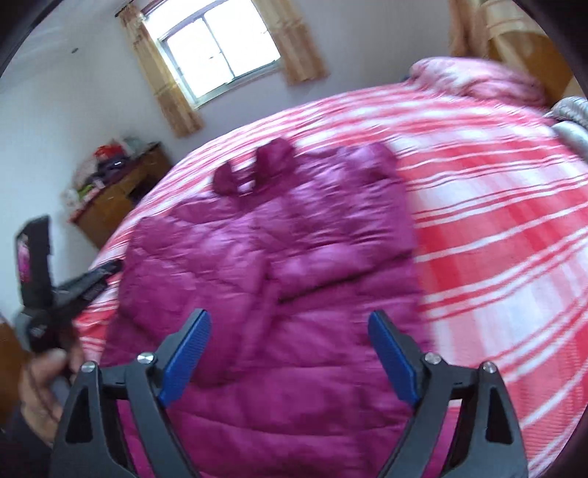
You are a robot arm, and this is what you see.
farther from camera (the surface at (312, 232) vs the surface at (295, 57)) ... the surface at (295, 57)
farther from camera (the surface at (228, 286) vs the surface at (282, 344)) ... the surface at (228, 286)
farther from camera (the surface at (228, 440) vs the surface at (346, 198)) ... the surface at (346, 198)
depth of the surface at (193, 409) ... 13 cm
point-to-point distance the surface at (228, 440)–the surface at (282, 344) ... 8 cm
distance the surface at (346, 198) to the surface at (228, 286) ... 14 cm
